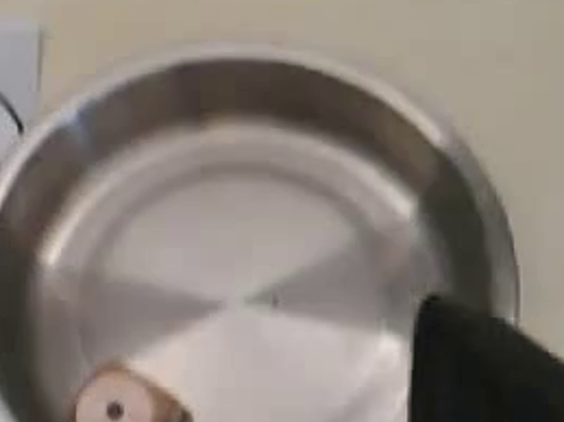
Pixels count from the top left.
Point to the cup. The camera can't see the cup from here.
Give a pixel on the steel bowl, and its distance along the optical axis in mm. <458, 201>, 367 millimeters
